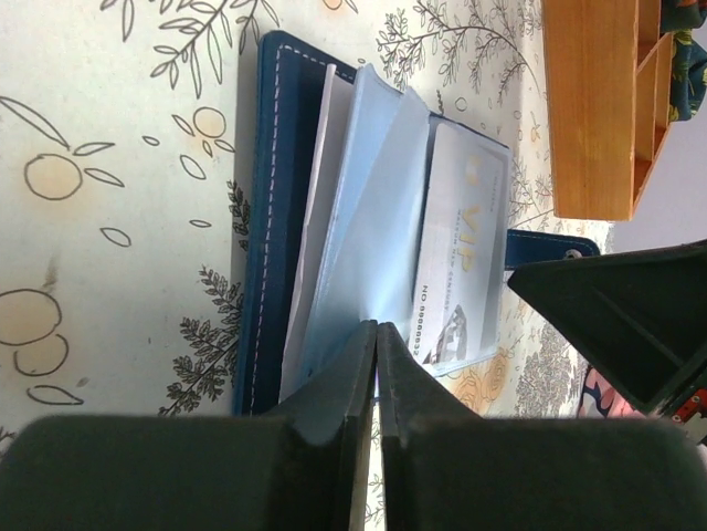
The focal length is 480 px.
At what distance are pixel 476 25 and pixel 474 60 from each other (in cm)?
1.5

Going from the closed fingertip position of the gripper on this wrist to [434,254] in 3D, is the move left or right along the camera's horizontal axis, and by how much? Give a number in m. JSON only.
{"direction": "right", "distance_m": 0.021}

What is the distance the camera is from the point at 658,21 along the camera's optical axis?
0.30m

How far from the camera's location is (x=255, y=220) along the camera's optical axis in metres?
0.11

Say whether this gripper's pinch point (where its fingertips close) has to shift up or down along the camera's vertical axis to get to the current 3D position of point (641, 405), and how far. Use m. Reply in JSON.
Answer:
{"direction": "down", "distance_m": 0.033}

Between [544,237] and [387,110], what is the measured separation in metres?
0.13

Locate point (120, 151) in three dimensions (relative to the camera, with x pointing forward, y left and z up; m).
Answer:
(0.092, 0.044, 0.022)

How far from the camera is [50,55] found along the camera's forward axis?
82 mm

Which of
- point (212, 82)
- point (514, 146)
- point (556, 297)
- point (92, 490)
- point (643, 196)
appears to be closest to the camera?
point (92, 490)

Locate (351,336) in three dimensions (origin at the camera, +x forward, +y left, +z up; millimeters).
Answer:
(129, 0, -19)

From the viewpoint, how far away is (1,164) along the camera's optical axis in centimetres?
7.8

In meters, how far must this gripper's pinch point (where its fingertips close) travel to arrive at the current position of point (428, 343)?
0.03

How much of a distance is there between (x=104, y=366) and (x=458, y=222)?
127 mm

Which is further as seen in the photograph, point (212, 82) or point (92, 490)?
point (212, 82)

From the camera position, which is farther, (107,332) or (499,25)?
(499,25)

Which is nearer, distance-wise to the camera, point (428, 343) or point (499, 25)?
point (428, 343)

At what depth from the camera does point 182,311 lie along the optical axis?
0.347ft

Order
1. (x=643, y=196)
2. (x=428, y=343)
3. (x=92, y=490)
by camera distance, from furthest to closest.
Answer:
(x=643, y=196), (x=428, y=343), (x=92, y=490)

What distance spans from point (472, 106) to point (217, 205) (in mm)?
138

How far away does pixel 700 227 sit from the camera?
0.49 m

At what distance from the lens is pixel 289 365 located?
0.12 meters

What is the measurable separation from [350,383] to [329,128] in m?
0.07

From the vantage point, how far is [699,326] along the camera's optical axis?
0.17m

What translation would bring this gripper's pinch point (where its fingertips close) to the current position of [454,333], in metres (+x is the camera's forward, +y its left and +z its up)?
(0.036, -0.032, -0.006)

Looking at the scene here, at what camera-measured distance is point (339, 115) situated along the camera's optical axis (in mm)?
126

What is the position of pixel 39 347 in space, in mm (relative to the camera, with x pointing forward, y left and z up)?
(85, 54, -14)

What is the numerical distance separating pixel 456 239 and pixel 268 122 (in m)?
0.09
